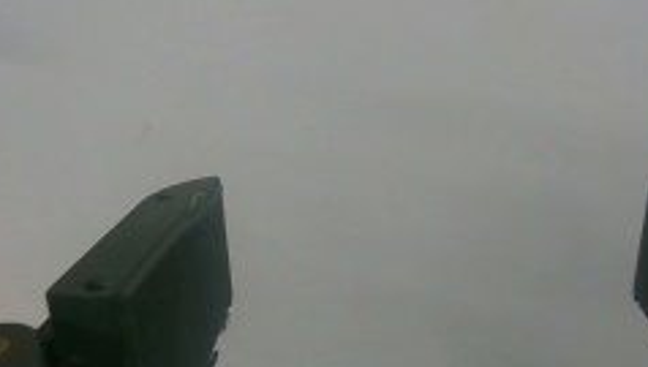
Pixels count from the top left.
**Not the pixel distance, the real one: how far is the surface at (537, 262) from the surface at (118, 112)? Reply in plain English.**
They're about 13.5 centimeters apart.

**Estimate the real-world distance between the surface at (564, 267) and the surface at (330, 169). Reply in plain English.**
Just about 6.9 centimeters.

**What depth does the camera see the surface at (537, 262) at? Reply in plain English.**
Somewhere near 14.4 centimeters.

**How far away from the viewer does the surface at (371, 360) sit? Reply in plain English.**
I'd say 13.7 centimeters.

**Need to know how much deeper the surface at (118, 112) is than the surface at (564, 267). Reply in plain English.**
It's 5.2 centimeters farther away.

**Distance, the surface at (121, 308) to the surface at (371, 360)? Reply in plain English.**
Close to 8.0 centimeters.

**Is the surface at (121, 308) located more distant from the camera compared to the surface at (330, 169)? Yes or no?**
no

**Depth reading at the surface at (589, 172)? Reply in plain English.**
It's 15.7 centimeters away.

